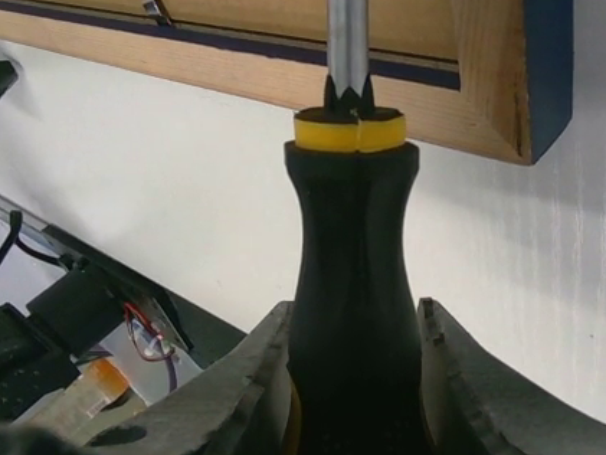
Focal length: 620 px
**Question:** What's the depth of the screwdriver @ <353, 248> in this frame? Don't guess: give "unknown" if it isn't shown.
**Answer:** roughly 10.5 centimetres

